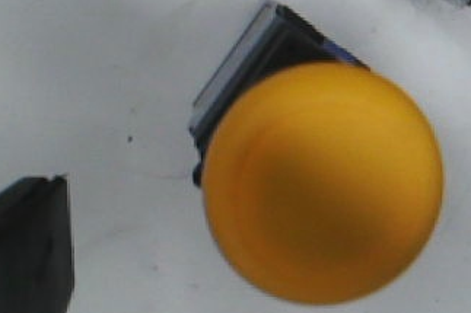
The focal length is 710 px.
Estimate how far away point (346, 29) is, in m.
0.18
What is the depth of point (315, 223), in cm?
11.1
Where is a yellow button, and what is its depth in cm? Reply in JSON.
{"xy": [322, 181], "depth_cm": 11.0}
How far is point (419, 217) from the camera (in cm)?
11.3
